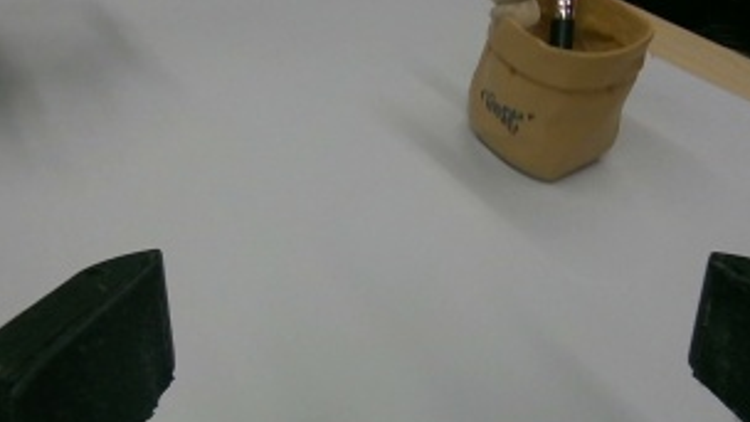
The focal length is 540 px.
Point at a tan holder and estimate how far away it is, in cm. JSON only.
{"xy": [546, 92], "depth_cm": 25.6}
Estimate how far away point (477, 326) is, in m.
0.231
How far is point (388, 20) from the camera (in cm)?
42.7
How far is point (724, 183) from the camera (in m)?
0.293
